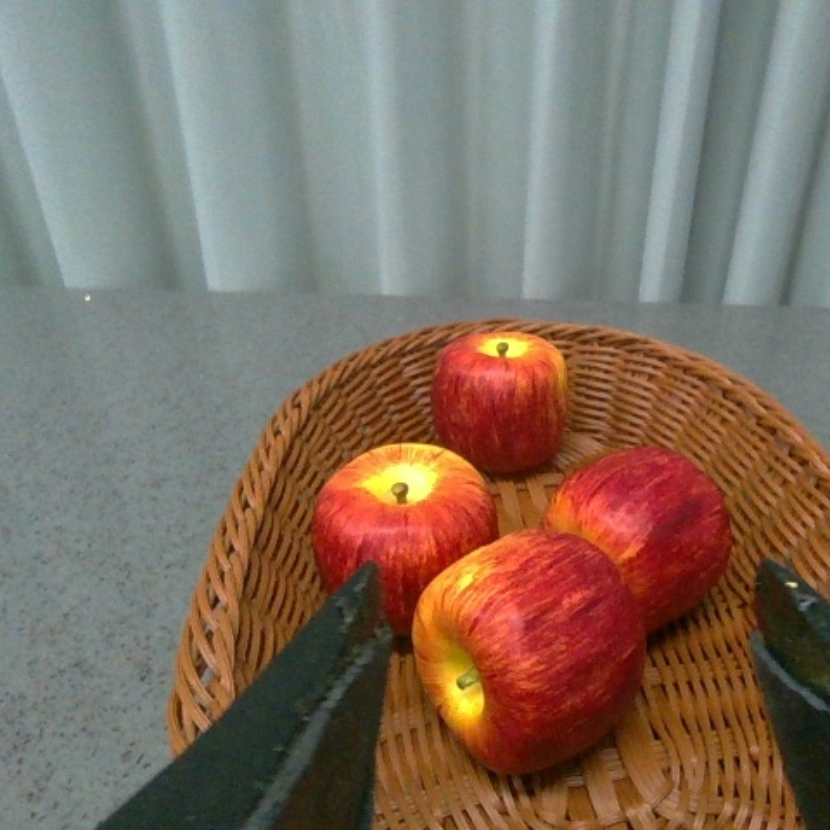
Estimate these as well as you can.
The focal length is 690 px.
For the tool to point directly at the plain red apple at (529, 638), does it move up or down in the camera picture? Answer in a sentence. In the gripper's camera frame, the direction toward the plain red apple at (529, 638) is down.
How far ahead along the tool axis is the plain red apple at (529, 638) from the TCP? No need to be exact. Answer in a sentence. The remaining forward travel before the fingers are even with the plain red apple at (529, 638) is 6 centimeters.
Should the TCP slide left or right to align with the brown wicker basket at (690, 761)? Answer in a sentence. The lateral correction needed for the brown wicker basket at (690, 761) is to the right.
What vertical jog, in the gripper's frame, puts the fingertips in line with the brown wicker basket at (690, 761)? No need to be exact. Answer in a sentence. For the arm to point straight at the brown wicker basket at (690, 761), its up/down shift in the gripper's own frame is 14 centimeters down.
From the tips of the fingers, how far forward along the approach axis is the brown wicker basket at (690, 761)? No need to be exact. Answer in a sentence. The along-axis distance from the fingertips to the brown wicker basket at (690, 761) works out to 6 centimeters.
